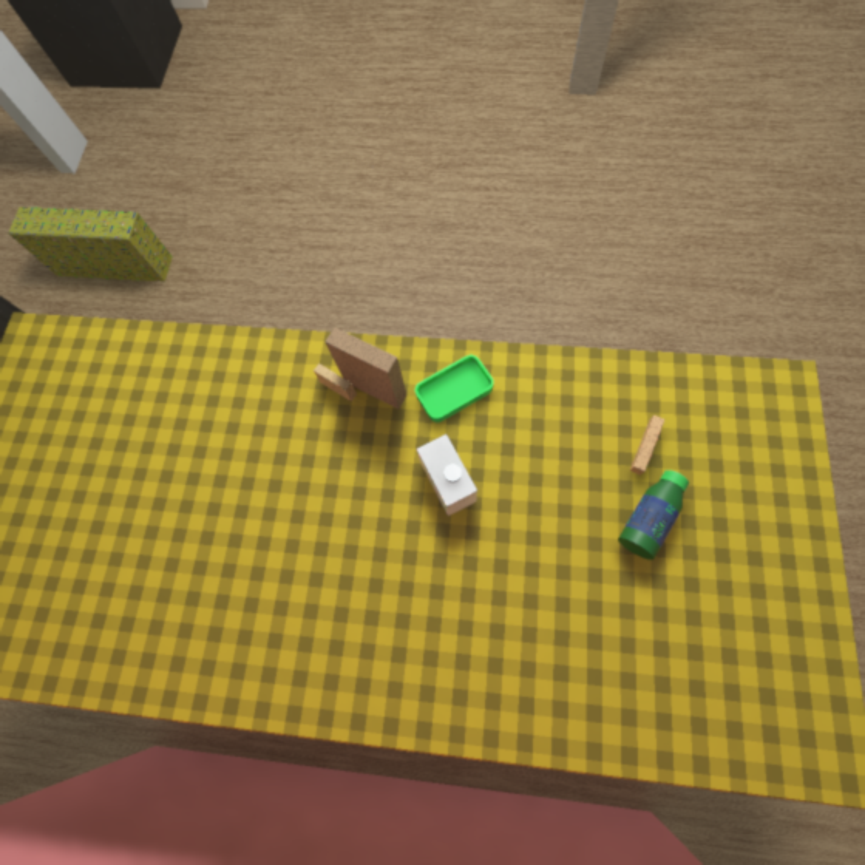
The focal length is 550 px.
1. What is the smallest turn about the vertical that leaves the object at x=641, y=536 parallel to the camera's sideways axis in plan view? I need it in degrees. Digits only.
55
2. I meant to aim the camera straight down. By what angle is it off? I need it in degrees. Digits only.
20
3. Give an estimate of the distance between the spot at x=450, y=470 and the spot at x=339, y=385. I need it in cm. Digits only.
18.8
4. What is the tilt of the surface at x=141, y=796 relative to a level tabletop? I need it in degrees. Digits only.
90
